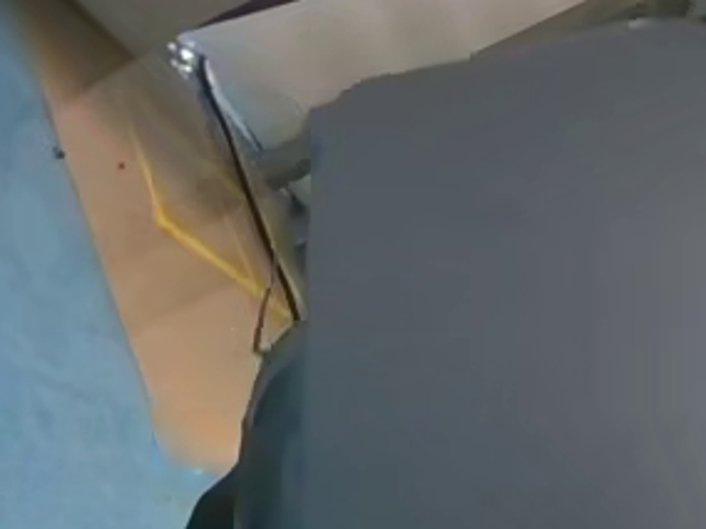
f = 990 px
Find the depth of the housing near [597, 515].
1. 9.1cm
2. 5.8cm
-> 2
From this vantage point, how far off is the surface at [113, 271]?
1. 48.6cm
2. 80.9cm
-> 1
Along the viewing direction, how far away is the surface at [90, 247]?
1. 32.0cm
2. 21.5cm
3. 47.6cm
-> 3
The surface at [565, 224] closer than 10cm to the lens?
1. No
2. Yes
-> 2
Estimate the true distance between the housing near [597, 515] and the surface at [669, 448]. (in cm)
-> 0.6cm.
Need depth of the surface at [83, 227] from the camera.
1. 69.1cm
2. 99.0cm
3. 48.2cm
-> 3
